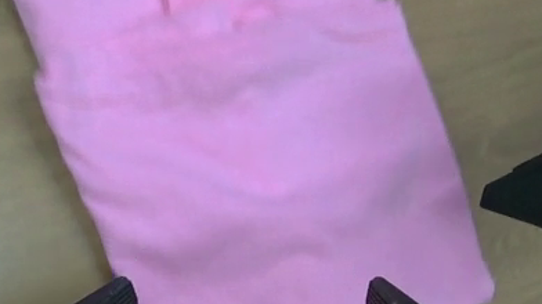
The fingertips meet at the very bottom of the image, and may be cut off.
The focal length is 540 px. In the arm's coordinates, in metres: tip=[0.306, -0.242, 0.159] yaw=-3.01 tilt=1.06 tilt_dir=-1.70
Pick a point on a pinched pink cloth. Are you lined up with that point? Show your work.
Pinched pink cloth: at (244, 116)
Spot straight below the gripper: (146, 292)
Gap right in the picture ~ 0.047 m
Gap up in the picture ~ 0.094 m
Picture right, in the arm's axes = (cos(yaw), sin(yaw)) = (cos(-3.01), sin(-3.01)) = (-0.991, -0.131)
Picture up, in the arm's axes = (-sin(yaw), cos(yaw)) = (0.131, -0.991)
Move = gap right * picture right + gap up * picture up = 0.047 * (-0.991, -0.131) + 0.094 * (0.131, -0.991) = (-0.034, -0.099) m
Target = tip + move = (0.306, -0.242) + (-0.034, -0.099) = (0.272, -0.341) m
Distance to move = sqrt((-0.034)**2 + (-0.099)**2) = 0.105 m
Lined up (within 0.02 m)? 0.105 >= 0.02, so no
